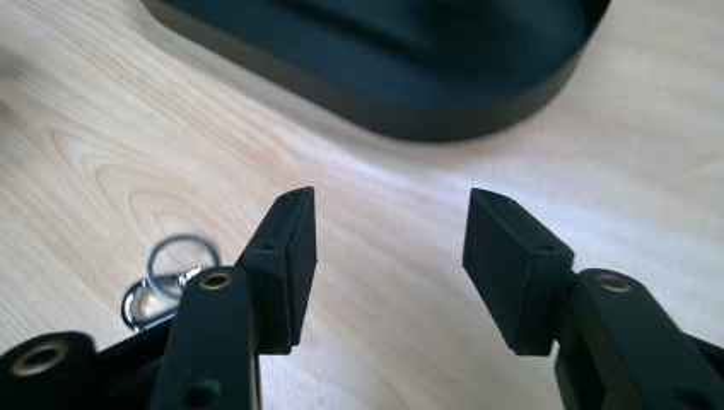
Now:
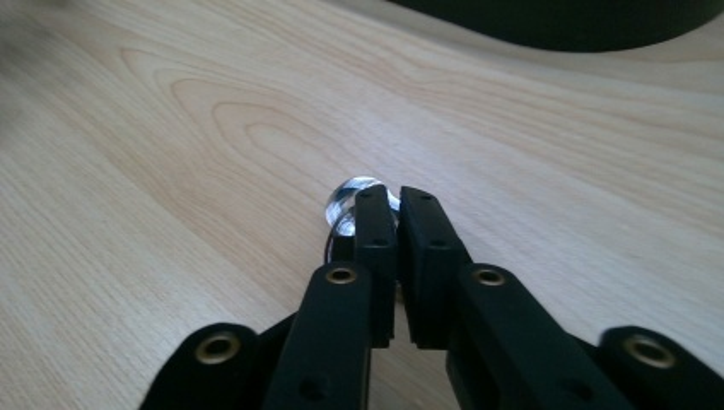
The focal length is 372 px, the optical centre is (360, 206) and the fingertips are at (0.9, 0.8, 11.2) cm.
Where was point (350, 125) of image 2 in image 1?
[238, 215]
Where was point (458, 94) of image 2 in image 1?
[325, 185]
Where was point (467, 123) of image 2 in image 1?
[329, 214]
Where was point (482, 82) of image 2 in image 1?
[346, 173]
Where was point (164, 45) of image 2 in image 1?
[89, 128]
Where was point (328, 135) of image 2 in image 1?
[221, 224]
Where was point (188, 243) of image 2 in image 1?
[111, 322]
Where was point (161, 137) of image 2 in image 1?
[88, 223]
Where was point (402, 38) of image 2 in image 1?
[286, 126]
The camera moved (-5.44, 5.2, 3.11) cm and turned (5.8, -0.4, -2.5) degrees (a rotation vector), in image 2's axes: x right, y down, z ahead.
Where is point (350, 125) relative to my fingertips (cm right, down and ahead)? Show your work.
Same point in image 1: (238, 215)
Lens distortion: small
Corrected for the turn = (238, 215) rotated by (-5.8, 0.4, 2.5) degrees = (239, 248)
Shift in y = 248 − 125 = 123 px
Pixels from centre = 248 − 206 = 42 px
Depth = (focal length × move down − pixels from centre × move ahead) / shift = (372 × 5.2 − 42 × 3.11) / 123 = (1934.4 − 130.62) / 123 = 1803.78 / 123 = 14.7 cm
Right of the camera = (x − centre x) × depth / focal length = (350 − 360) × 14.7 / 372 = -0.4 cm
Down from the camera = (y − centre y) × depth / focal length = (125 − 206) × 14.7 / 372 = -3.2 cm
From the fingertips = (right, down, depth) − fingertips = (-0.4, -3.2, 14.7) − (0.9, 0.8, 11.2) = (-1.3, -4.0, 3.5) cm
Would closing now pinch that exact spot? no
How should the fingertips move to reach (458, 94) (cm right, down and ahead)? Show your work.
Same point in image 1: (325, 185)
Lens distortion: small
Corrected for the turn = (325, 185) rotated by (-5.8, 0.4, 2.5) degrees = (328, 221)
Shift in x = 328 − 458 = -130 px
Pixels from centre = 328 − 360 = -32 px
Depth = (focal length × move right − pixels from centre × move ahead) / shift = (372 × (-5.44) − (-32) × 3.11) / (-130) = (-2023.68 − (-99.52)) / (-130) = -1924.16 / (-130) = 14.8 cm
Right of the camera = (x − centre x) × depth / focal length = (458 − 360) × 14.8 / 372 = 3.9 cm
Down from the camera = (y − centre y) × depth / focal length = (94 − 206) × 14.8 / 372 = -4.5 cm
From the fingertips = (right, down, depth) − fingertips = (3.9, -4.5, 14.8) − (0.9, 0.8, 11.2) = (3.0, -5.3, 3.6) cm
Would closing now pinch that exact spot? no
